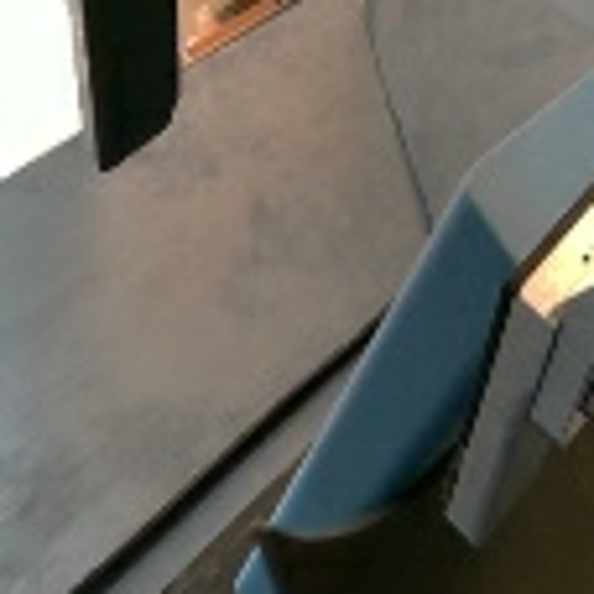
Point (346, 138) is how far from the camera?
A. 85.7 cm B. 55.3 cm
B
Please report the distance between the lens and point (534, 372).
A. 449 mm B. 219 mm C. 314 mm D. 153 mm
D
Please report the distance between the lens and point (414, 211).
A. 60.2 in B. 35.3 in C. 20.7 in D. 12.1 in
C
